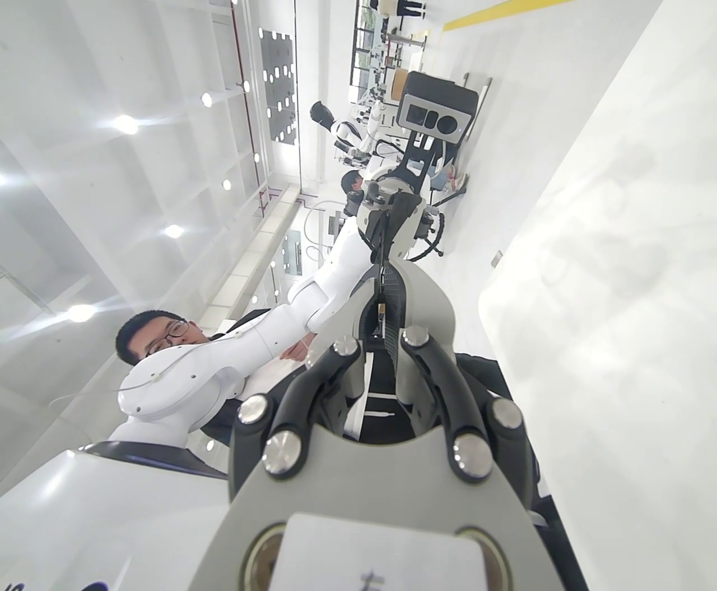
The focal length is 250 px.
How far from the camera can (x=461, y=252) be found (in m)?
2.203

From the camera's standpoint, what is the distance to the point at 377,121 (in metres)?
2.516

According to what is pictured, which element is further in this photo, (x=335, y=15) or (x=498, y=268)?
(x=335, y=15)

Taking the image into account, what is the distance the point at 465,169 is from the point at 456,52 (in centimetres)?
184.6

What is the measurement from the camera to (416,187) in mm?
311

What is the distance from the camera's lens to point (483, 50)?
7.467ft

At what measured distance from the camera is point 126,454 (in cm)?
30.9

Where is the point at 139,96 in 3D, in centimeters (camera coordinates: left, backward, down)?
(332.7, -344.2, -248.7)

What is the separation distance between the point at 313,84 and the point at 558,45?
5713mm

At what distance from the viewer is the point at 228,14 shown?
15.458 feet

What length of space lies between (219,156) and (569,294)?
620.0cm

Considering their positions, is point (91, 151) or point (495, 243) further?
point (91, 151)

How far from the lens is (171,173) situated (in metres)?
4.034

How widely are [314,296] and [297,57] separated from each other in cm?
693.4

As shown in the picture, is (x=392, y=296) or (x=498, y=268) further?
(x=498, y=268)

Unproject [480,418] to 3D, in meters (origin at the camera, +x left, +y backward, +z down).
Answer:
(-0.026, -0.065, 0.037)

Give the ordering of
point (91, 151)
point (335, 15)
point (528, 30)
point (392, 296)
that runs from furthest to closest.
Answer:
point (335, 15) → point (91, 151) → point (528, 30) → point (392, 296)

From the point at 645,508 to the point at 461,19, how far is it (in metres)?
4.258

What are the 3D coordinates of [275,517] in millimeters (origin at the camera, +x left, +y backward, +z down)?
(21, -49, 47)

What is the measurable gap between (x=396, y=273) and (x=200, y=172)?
5824 mm

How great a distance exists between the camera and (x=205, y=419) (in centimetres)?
42.3

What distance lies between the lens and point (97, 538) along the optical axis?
233 millimetres

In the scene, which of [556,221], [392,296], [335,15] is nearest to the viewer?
[392,296]
